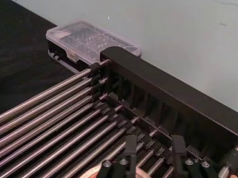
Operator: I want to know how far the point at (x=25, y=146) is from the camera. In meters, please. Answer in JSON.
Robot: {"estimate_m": 0.295}
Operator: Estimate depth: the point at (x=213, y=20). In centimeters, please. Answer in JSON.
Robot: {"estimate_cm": 29.3}
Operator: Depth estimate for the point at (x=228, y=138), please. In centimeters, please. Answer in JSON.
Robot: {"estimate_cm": 23.0}
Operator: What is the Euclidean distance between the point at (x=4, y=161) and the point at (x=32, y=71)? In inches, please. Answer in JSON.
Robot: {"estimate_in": 7.5}
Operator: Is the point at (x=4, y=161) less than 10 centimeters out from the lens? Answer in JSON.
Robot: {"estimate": false}
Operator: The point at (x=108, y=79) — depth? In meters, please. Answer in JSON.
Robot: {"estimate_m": 0.345}
